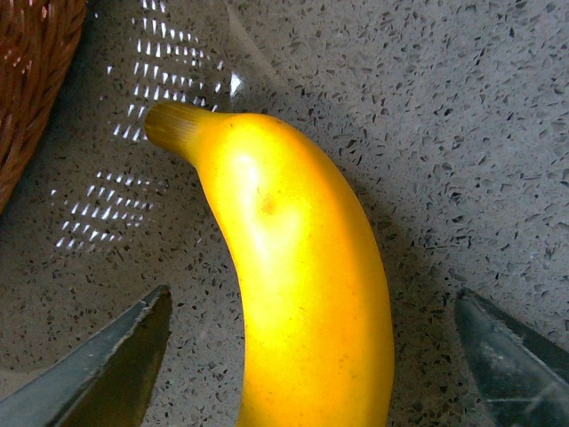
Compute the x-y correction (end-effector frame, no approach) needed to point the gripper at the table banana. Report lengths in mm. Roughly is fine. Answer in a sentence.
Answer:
Slide 6 millimetres to the left and 26 millimetres up.
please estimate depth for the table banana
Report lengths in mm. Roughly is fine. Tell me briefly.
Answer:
Around 85 millimetres.
